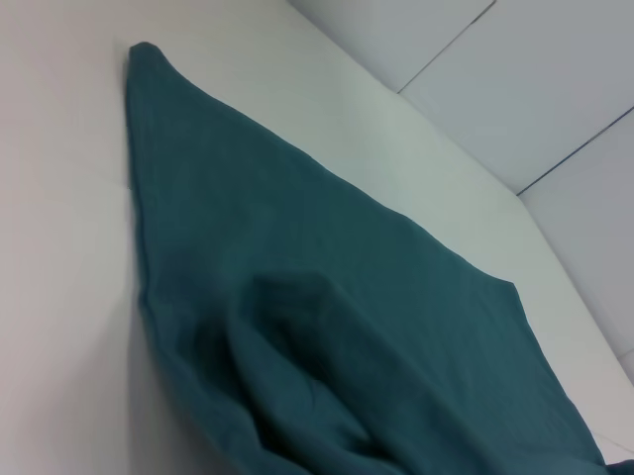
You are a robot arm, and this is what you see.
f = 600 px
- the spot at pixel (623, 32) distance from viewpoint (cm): 96.3
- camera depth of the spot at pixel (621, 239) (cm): 101.7
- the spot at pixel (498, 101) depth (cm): 101.9
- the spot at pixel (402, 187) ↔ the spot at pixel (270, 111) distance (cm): 20.9
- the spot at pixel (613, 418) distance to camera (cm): 73.1
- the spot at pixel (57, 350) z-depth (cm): 24.2
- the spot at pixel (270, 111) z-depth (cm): 55.1
